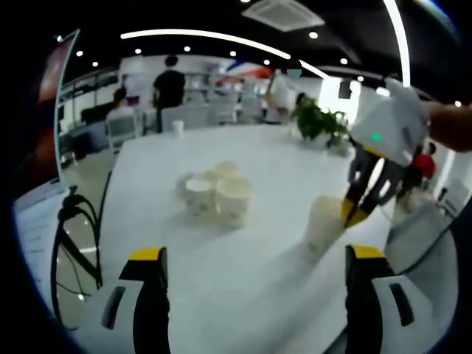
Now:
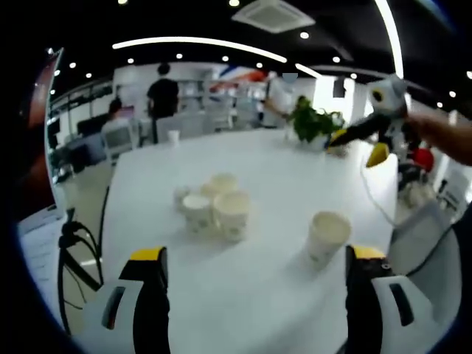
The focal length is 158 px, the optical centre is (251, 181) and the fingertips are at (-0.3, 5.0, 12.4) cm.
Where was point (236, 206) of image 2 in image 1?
[238, 190]
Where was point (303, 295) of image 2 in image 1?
[301, 287]
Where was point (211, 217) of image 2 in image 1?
[212, 201]
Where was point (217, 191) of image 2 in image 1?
[220, 175]
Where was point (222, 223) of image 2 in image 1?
[222, 209]
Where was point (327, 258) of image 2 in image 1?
[326, 247]
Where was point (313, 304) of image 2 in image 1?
[310, 294]
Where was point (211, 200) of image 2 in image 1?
[213, 184]
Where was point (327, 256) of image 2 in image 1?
[326, 243]
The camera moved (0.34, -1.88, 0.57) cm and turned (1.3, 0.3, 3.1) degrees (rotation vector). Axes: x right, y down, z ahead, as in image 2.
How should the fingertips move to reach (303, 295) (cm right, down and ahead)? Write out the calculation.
Same point in image 1: (301, 287)
Lens distortion: too large to triangulate
Depth by eye ≈ 19.7 cm
Right of the camera ≈ 8.5 cm
Down from the camera ≈ 18.5 cm
From the fingertips = (right, down, depth) - fingertips = (8.5, 18.5, 19.7) - (-0.3, 5.0, 12.4) = (8.8, 13.5, 7.3) cm
Between the fingers? no
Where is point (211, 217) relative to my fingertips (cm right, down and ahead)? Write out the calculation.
Same point in image 1: (212, 201)
Lens distortion: too large to triangulate
Depth by eye ≈ 28.0 cm
Right of the camera ≈ -7.4 cm
Down from the camera ≈ 6.7 cm
From the fingertips = (right, down, depth) - fingertips = (-7.4, 6.7, 28.0) - (-0.3, 5.0, 12.4) = (-7.1, 1.7, 15.6) cm
Between the fingers? no
